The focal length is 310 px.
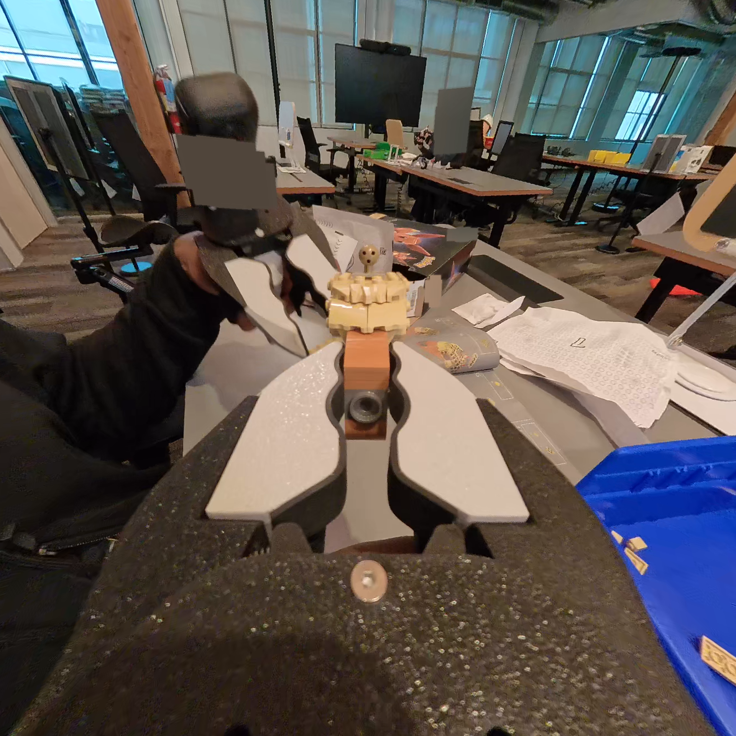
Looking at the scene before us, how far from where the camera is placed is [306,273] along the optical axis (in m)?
0.24

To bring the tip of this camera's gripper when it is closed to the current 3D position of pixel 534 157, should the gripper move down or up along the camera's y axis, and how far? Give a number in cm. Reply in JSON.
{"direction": "up", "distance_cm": 188.8}

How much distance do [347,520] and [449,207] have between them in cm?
323.1

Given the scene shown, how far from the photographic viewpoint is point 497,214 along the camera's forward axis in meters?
2.61

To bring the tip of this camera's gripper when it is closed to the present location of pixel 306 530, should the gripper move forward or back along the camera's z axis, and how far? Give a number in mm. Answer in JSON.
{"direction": "back", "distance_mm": 72}

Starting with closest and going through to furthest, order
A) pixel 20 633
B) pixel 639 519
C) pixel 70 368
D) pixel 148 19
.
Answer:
pixel 20 633 → pixel 639 519 → pixel 70 368 → pixel 148 19

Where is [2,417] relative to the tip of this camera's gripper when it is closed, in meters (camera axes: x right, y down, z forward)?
(-0.244, 0.043, 0.062)

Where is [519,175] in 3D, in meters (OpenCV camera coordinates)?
(1.394, -1.768, 2.840)

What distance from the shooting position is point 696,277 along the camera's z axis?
134.5 centimetres

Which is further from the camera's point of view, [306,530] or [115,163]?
[115,163]

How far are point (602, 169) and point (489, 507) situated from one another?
5036mm

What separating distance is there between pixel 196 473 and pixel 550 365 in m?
0.44

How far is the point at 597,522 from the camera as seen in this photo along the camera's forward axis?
2.48 inches

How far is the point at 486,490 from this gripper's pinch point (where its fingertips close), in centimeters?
8.8

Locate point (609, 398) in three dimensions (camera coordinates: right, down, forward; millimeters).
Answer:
(290, 37, 371)

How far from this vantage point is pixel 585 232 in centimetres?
414.7

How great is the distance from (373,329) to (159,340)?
0.31 meters

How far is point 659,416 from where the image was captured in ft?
1.17

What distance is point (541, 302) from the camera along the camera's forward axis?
60.9 cm

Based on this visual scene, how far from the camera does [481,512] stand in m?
0.06

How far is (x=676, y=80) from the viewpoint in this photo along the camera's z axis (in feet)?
16.13

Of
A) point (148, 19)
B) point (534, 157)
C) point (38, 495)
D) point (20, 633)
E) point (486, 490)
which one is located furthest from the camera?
point (148, 19)

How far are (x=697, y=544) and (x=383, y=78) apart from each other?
6.45 meters

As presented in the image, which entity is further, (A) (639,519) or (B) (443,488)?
(A) (639,519)

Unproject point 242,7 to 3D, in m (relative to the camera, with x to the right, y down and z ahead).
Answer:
(-1.942, -5.577, 4.777)

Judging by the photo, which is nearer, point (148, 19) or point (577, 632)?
point (577, 632)

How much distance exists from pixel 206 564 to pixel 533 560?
0.06 meters
